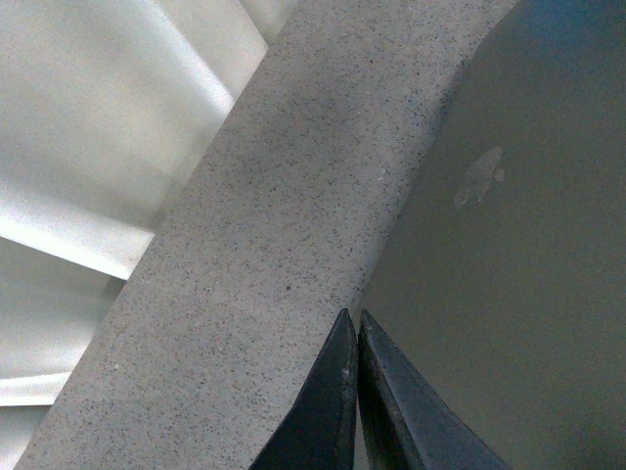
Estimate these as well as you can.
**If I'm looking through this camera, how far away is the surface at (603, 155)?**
0.238 m

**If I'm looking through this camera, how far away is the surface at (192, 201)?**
0.375 m

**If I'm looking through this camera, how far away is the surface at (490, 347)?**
0.228 m

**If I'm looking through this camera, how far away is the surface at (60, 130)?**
0.298 m

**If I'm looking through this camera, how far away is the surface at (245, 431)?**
0.278 m

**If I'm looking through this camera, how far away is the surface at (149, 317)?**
0.347 m

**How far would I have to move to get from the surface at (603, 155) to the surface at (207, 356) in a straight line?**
0.308 m

